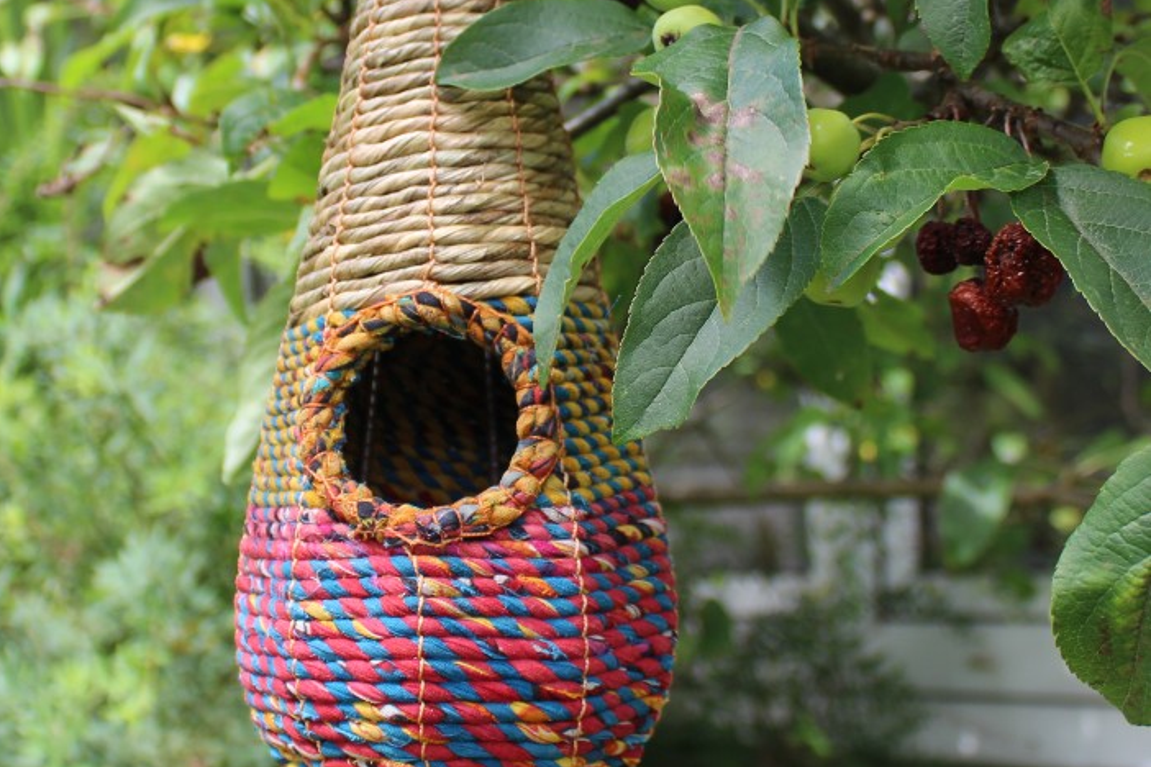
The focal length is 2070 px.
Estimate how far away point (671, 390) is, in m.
0.42
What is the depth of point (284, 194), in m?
0.57
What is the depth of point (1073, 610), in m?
0.40
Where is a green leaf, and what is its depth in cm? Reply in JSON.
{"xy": [732, 141], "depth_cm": 40.4}
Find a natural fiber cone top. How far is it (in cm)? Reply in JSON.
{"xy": [425, 130], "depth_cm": 50.8}
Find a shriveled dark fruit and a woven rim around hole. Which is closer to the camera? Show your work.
Shriveled dark fruit: pixel (1020, 267), depth ≈ 45.5 cm
Woven rim around hole: pixel (340, 382), depth ≈ 50.1 cm
Comparison: 45.5 < 50.1
Answer: shriveled dark fruit
